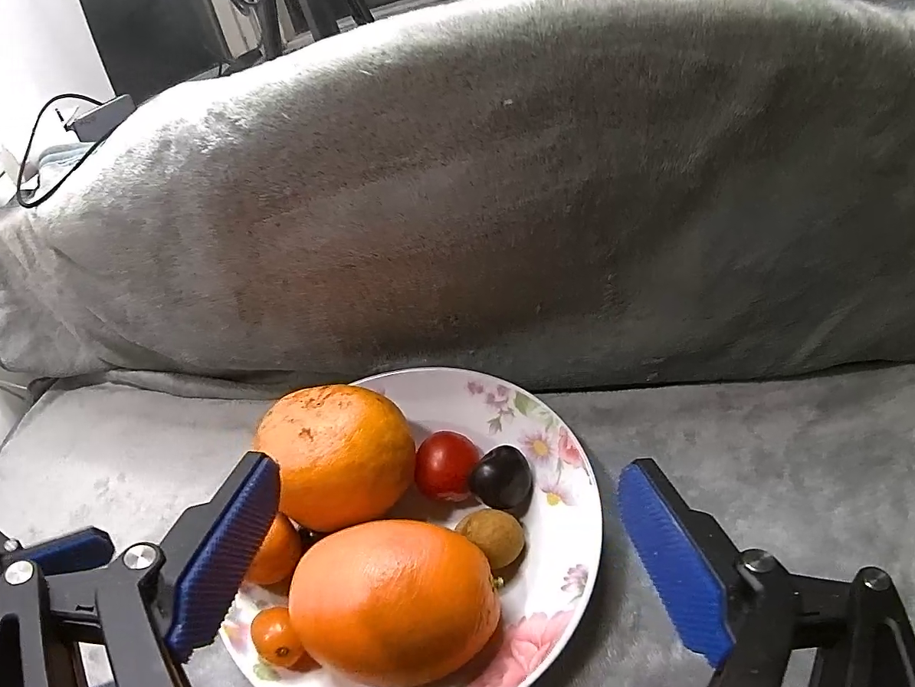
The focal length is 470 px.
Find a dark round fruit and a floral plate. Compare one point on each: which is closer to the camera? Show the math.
Dark round fruit: at (500, 480), depth ≈ 18.5 cm
Floral plate: at (546, 594), depth ≈ 15.2 cm
Compare the depths: 15.2 < 18.5
Closer to the camera: floral plate
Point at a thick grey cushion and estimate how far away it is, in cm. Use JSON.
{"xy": [840, 473], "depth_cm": 15.7}
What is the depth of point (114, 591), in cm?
5.7
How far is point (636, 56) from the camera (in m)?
0.14
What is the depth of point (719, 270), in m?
0.18
